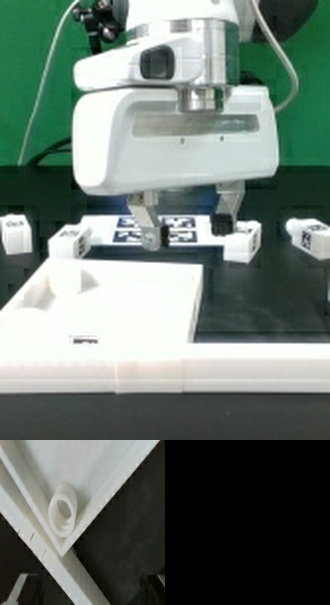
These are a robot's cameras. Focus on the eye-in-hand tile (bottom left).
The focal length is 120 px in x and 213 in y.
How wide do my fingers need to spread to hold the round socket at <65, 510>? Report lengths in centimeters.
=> The round socket at <65, 510> has a width of 3.3 cm.
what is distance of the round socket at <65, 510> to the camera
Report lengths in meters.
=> The round socket at <65, 510> lies at roughly 0.162 m from the camera.
